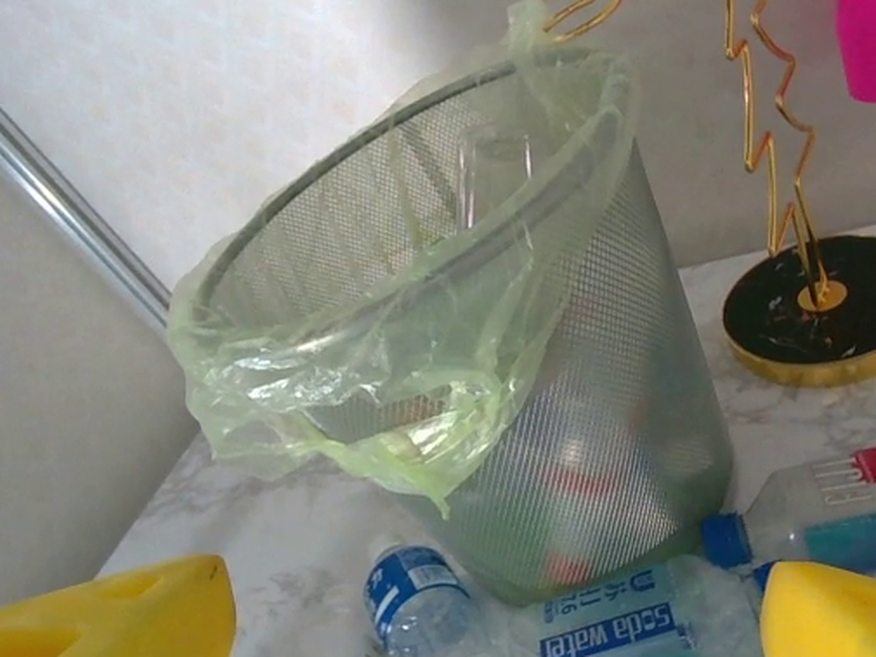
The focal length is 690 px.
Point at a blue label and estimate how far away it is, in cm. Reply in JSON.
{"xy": [630, 628], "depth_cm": 36.0}
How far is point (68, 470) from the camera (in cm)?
82.3
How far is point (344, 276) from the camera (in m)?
0.477
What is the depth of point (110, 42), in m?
0.693
